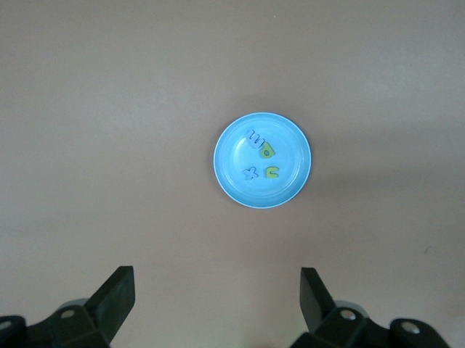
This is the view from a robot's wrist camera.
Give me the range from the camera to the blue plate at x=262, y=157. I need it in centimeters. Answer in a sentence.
From where the picture was taken, the blue plate at x=262, y=157 is about 59.8 centimeters away.
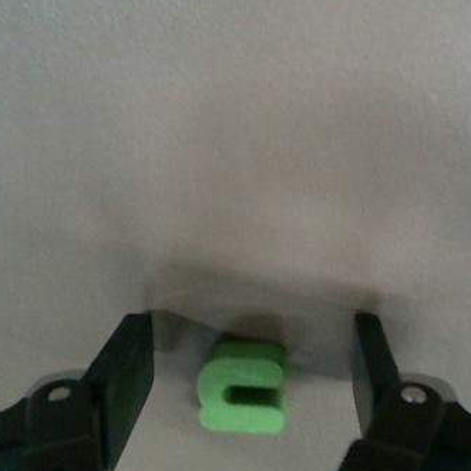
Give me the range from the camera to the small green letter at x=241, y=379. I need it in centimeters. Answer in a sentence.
From where the picture was taken, the small green letter at x=241, y=379 is about 14.9 centimeters away.
